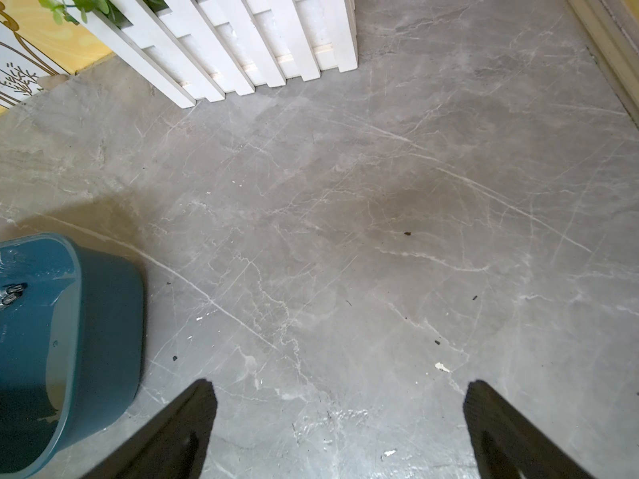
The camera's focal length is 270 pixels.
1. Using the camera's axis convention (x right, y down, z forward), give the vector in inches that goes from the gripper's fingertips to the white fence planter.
(-4.4, -8.2, 5.6)
